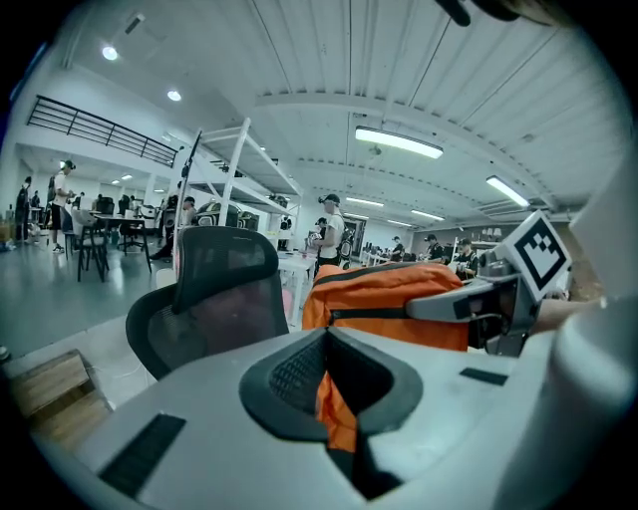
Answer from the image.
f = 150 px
<question>Tell me the distance from the camera to the spot at column 374, row 329.
Options: 11.1cm | 17.0cm</question>
<answer>17.0cm</answer>
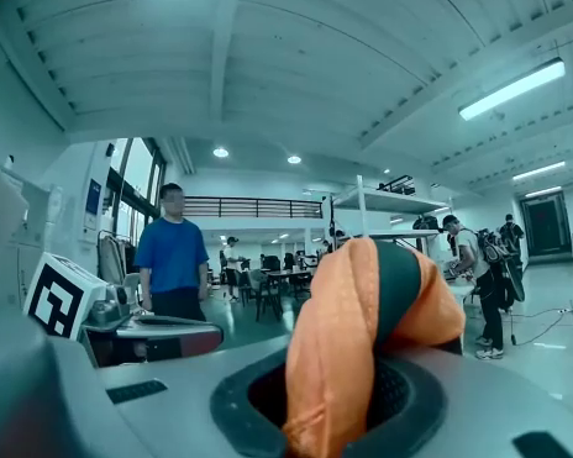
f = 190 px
<question>Tell me the distance from the camera to the spot at column 240, row 85.
Options: 1637.8cm | 356.1cm | 166.1cm | 763.7cm</question>
<answer>166.1cm</answer>
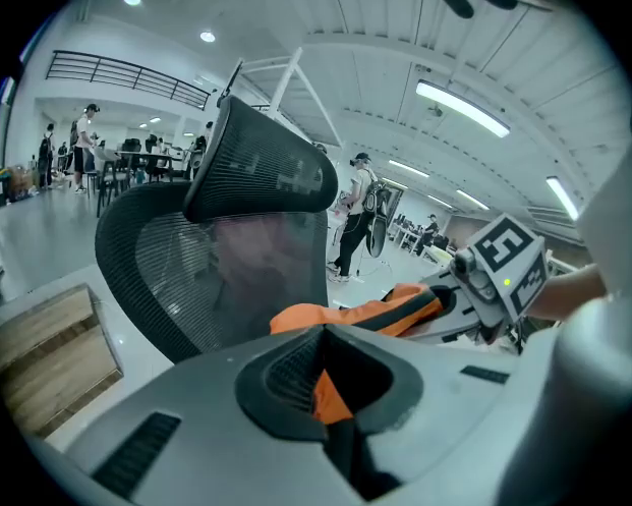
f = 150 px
<question>Tell me the distance from the camera to the spot at column 431, row 303.
Options: 7.3cm | 27.2cm | 14.1cm</question>
<answer>14.1cm</answer>
